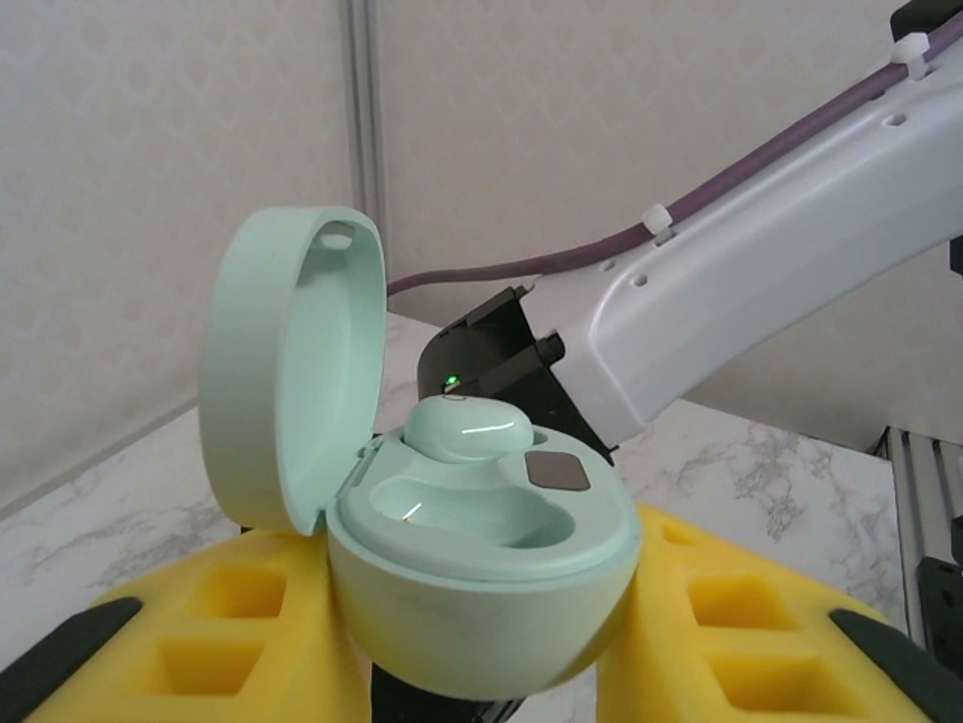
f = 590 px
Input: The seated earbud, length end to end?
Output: I'd put the seated earbud at 0.021 m.
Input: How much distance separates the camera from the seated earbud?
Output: Somewhere near 0.093 m.
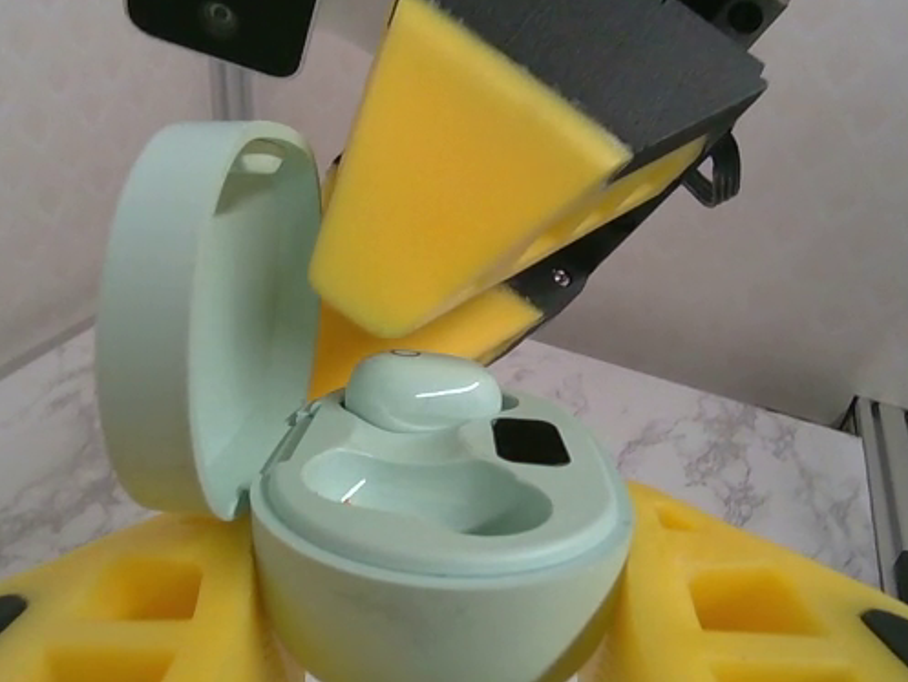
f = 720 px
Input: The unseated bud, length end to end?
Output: I'd put the unseated bud at 0.021 m.
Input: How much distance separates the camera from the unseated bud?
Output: Somewhere near 0.090 m.
